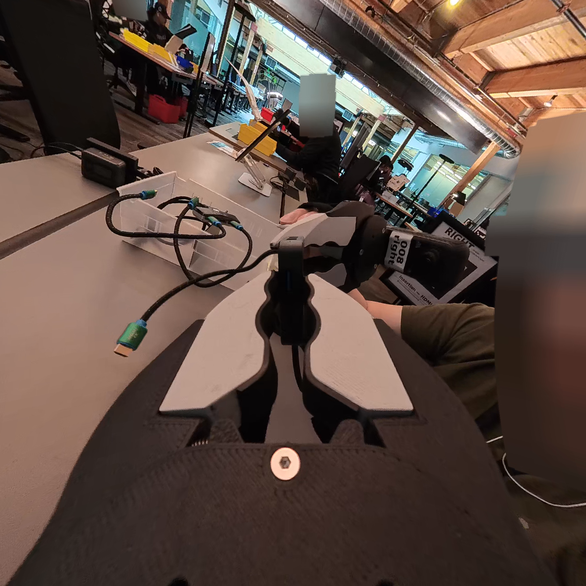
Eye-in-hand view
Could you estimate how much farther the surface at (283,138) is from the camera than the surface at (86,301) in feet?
6.5
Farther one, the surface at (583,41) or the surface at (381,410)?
surface at (583,41)
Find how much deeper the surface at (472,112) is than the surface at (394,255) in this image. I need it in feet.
15.4
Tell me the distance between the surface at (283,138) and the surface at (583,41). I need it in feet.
14.5
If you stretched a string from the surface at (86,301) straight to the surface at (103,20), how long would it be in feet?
15.5
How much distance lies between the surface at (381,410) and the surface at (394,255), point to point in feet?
0.8
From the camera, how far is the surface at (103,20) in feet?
9.8
